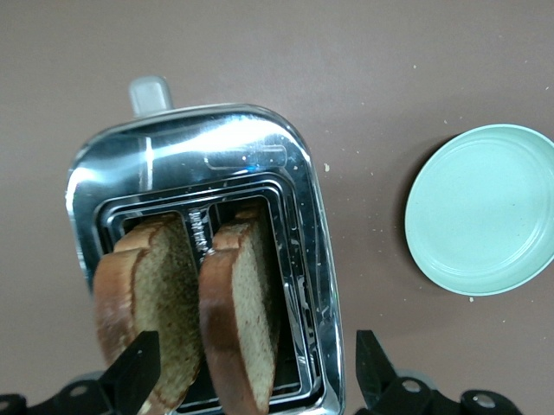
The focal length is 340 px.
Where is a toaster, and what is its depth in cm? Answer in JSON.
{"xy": [196, 162], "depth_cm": 19.1}
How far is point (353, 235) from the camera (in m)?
0.40
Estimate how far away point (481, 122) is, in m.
0.38
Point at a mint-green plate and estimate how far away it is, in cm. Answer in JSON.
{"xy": [479, 209], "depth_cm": 39.5}
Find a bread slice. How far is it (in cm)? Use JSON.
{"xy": [144, 281], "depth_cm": 17.7}
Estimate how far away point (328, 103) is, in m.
0.37
